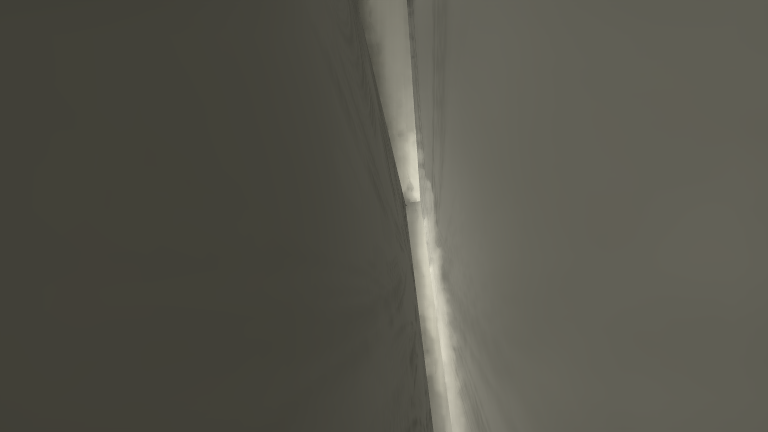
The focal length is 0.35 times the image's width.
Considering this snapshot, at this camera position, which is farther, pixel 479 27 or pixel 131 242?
pixel 479 27

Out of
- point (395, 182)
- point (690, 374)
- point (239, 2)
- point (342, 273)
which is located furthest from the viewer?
point (395, 182)

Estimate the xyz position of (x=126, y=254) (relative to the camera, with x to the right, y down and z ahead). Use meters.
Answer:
(-0.087, 0.013, 0.097)

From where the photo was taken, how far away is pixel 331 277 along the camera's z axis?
30.8 cm

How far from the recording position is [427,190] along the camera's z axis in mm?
1239

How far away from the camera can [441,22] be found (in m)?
0.35

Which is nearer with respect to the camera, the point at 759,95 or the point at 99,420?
the point at 759,95

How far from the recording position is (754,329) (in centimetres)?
5.6

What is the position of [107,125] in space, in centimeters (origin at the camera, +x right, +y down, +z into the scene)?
(-9.3, -3.0, 9.7)

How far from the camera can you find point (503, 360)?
26.4 centimetres

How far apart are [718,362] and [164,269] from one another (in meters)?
0.17

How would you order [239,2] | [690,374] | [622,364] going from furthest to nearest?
[239,2] > [622,364] > [690,374]

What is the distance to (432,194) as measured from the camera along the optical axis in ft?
3.11

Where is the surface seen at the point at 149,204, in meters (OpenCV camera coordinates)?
(-0.088, -0.004, 0.108)

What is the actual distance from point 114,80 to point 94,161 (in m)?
0.03

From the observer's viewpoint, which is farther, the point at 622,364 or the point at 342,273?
the point at 342,273

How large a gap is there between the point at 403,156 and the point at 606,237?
195.5 centimetres

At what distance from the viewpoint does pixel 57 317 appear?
7.7 cm

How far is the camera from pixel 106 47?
0.327 ft

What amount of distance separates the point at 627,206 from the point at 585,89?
4.2 centimetres

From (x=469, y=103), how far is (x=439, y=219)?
1.793 feet

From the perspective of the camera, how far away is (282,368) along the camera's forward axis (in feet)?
0.61

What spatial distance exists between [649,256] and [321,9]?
0.50 metres
